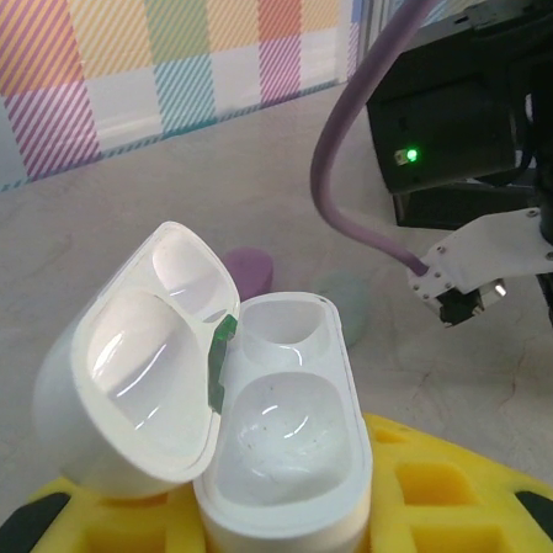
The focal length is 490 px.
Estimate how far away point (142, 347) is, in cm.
6.3
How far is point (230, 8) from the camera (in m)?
0.625
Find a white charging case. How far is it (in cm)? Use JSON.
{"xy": [155, 399], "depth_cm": 5.9}
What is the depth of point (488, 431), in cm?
27.5
